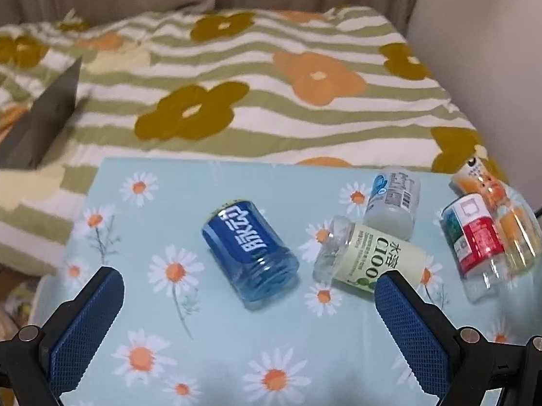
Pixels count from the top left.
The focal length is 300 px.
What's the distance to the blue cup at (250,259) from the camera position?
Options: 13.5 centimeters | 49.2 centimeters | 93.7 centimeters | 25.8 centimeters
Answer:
25.8 centimeters
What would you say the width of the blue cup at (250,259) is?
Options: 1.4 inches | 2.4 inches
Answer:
2.4 inches
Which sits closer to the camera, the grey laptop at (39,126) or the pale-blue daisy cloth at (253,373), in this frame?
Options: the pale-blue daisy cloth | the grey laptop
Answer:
the pale-blue daisy cloth
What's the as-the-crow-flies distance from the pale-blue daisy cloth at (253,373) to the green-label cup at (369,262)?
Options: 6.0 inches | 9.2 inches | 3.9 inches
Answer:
6.0 inches
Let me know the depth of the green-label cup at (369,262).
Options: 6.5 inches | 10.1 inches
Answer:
10.1 inches
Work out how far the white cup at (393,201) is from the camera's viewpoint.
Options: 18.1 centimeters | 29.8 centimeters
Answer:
29.8 centimeters
